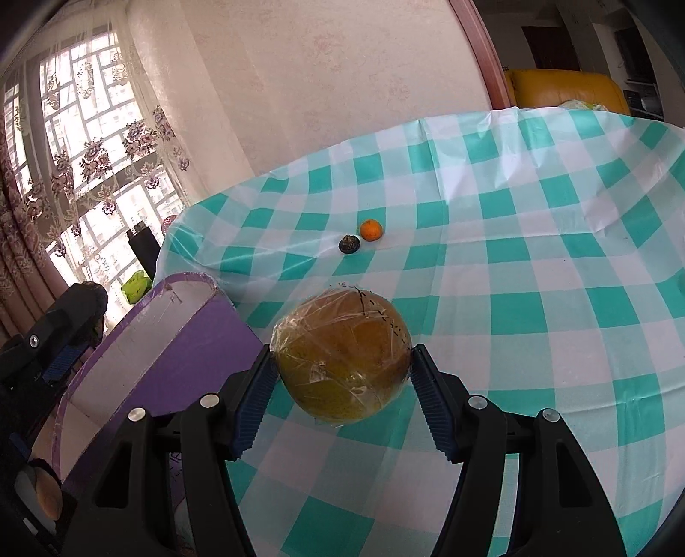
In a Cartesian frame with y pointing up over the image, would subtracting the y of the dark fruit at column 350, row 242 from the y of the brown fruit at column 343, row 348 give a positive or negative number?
Negative
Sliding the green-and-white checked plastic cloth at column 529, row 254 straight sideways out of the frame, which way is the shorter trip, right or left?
Right
